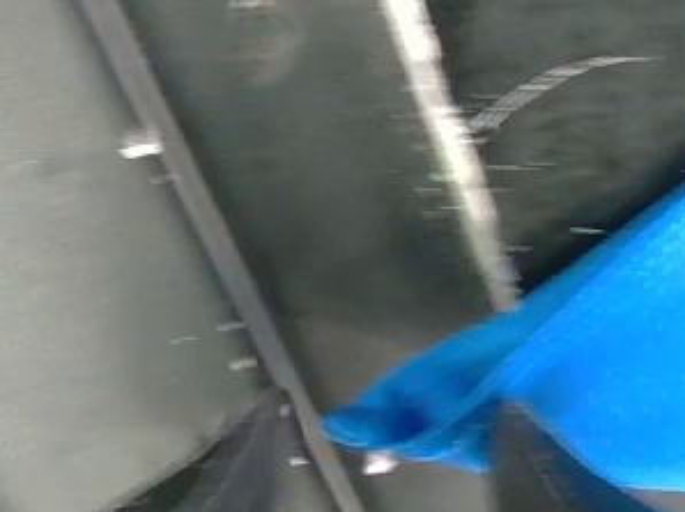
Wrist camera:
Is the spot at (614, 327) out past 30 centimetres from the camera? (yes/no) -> No.
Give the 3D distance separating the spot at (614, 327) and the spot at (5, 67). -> 10.4 centimetres.
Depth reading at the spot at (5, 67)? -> 13.1 centimetres.
